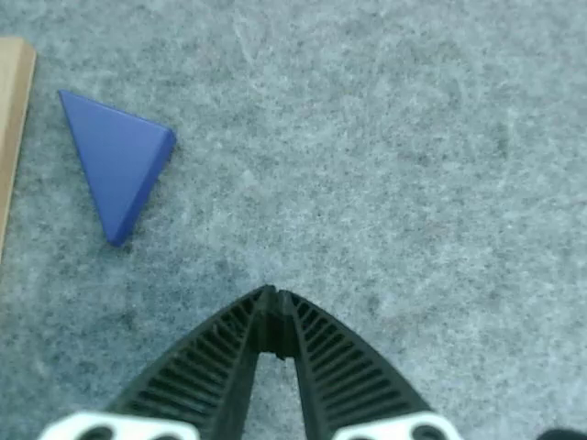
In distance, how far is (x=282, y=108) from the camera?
0.161 meters

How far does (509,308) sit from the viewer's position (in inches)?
5.55

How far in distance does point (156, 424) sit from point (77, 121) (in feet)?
0.400

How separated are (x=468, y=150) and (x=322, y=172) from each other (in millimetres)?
55

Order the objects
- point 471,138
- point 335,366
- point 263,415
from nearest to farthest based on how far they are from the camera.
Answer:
1. point 335,366
2. point 263,415
3. point 471,138

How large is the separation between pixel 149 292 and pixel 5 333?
5.2 cm

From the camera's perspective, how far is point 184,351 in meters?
0.095

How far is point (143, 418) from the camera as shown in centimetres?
7.8

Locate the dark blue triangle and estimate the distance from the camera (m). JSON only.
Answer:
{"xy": [115, 160], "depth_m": 0.148}

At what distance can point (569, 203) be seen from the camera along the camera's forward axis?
149mm

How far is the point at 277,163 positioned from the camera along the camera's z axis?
15.5 cm

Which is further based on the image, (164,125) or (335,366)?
(164,125)

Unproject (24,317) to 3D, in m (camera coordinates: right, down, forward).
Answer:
(-0.098, 0.034, 0.145)

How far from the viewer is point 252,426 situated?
0.134m

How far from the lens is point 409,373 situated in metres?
0.138

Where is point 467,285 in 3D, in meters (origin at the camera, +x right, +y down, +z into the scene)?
(0.056, 0.022, 0.143)

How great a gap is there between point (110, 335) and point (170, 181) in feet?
0.191

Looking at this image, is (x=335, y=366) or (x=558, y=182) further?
(x=558, y=182)
